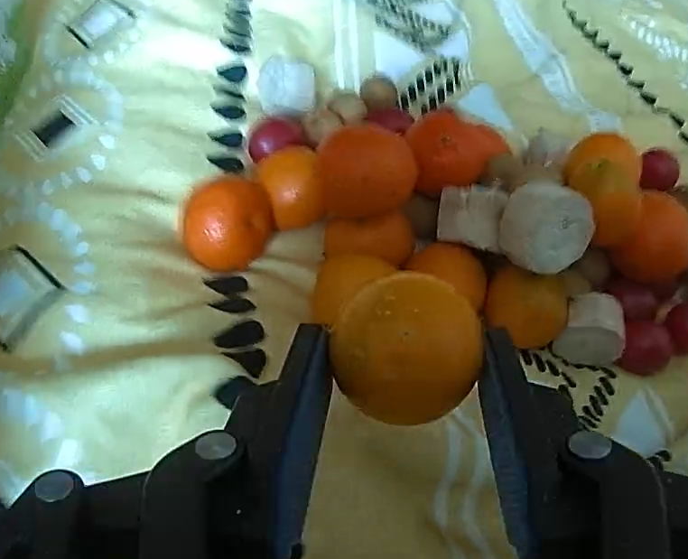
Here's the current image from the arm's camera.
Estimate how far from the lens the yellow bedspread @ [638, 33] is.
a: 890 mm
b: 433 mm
b
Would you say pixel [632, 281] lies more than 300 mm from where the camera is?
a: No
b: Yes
a
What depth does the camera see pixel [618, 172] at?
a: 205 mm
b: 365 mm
a
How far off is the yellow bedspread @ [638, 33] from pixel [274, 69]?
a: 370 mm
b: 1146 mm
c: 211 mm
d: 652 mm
a
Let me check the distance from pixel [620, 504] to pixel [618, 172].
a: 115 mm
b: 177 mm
b
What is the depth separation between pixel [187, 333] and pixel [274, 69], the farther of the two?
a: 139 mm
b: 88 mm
b
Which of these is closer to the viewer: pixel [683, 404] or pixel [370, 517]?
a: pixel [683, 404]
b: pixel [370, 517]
b
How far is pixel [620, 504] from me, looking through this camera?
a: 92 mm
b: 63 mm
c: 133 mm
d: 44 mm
b
